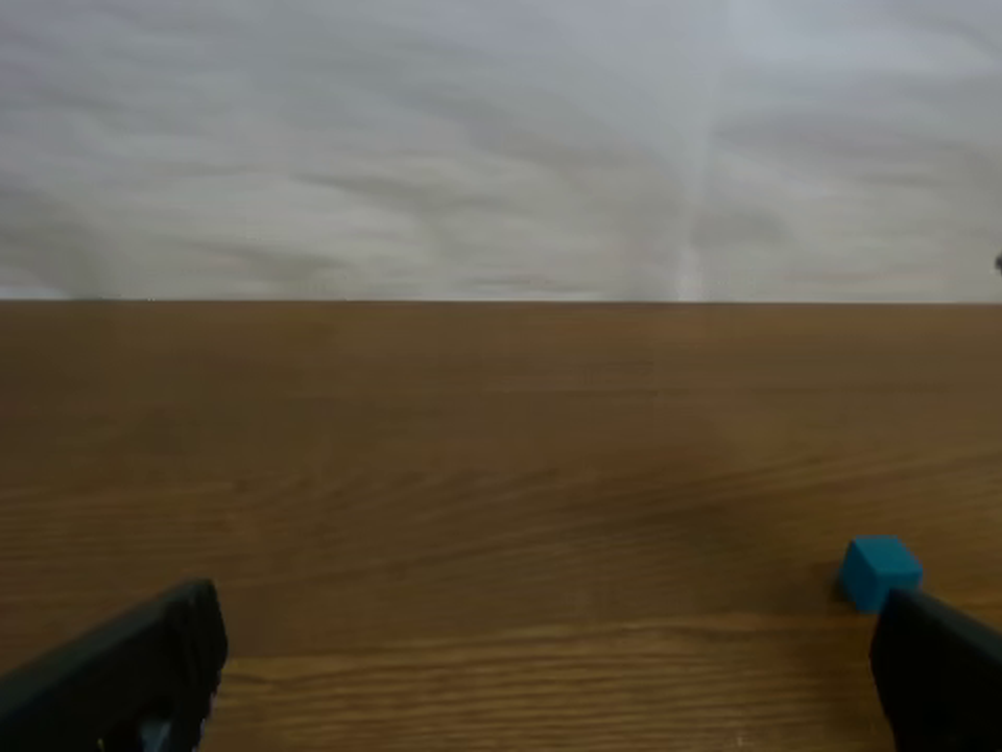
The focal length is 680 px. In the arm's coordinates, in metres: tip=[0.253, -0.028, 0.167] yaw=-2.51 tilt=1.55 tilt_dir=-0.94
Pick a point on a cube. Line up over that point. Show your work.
Cube: pixel (881, 567)
Going straight down, the gripper lands: below the image
Error right in the image ~ 0.168 m
Error up in the image ~ 0.192 m
Image right, in the arm's axes = (cos(yaw), sin(yaw)) = (cos(-2.51), sin(-2.51)) = (-0.807, -0.590)
Image up, in the arm's axes = (-sin(yaw), cos(yaw)) = (0.590, -0.807)
Move = error right * image right + error up * image up = 0.168 * (-0.807, -0.590) + 0.192 * (0.590, -0.807) = (-0.022, -0.254) m
New position = tip + move = (0.253, -0.028) + (-0.022, -0.254) = (0.231, -0.282) m
Length of the move = sqrt((-0.022)**2 + (-0.254)**2) = 0.255 m
Lined up already (within 0.02 m)? 0.255 >= 0.02, so no
